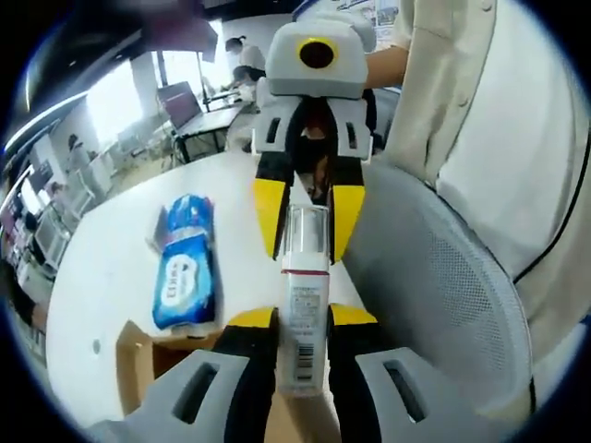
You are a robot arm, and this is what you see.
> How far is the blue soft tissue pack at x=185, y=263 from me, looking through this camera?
0.299 m
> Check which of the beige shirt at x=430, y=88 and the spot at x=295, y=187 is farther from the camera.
the spot at x=295, y=187
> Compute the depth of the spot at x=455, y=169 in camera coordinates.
0.166 m
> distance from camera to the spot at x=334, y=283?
0.300 m
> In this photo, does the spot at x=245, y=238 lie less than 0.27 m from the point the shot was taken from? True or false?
false
